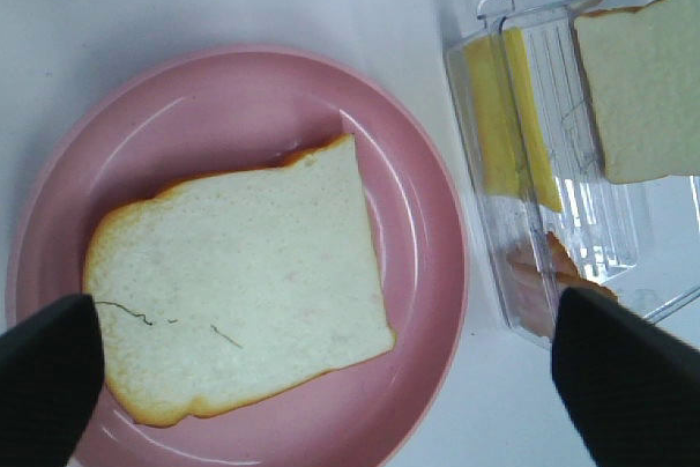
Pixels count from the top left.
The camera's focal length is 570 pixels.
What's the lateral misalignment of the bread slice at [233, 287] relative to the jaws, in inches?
That's 1.5 in left.
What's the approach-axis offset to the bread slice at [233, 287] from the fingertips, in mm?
Roughly 114 mm ahead of the tips.
